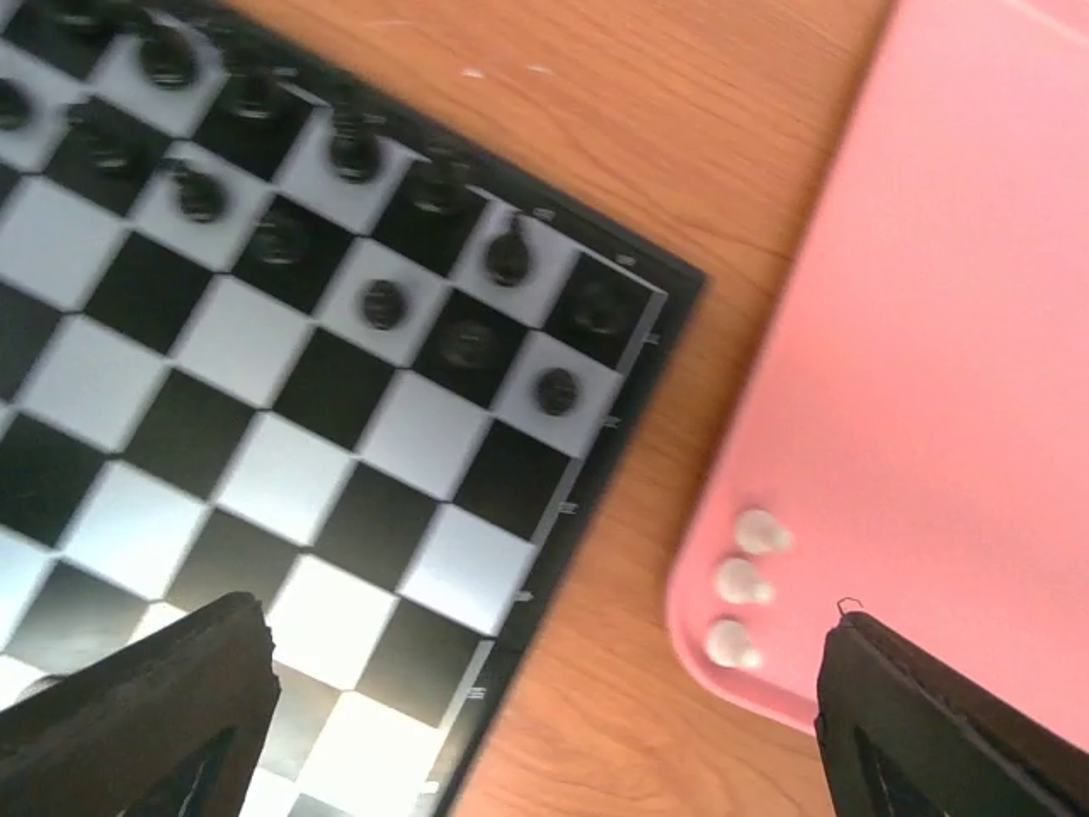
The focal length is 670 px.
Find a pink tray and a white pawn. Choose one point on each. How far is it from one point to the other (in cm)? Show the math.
Pink tray: at (909, 429), depth ≈ 25.3 cm
White pawn: at (739, 586), depth ≈ 23.3 cm
Gap in the image plane ≈ 8.9 cm
Depth gap = 25.3 − 23.3 = 2.0 cm
Distance = √(gap in the image plane² + depth gap²) = √(8.9² + 2.0²) = 9.1 cm
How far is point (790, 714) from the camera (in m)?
0.228
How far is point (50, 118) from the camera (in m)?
0.202
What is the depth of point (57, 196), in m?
0.201
